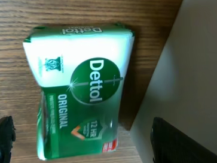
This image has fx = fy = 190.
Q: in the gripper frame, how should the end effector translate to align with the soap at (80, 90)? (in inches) left by 0.0 inches, up by 0.4 inches
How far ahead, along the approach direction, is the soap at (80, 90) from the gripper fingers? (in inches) about 0.6 inches
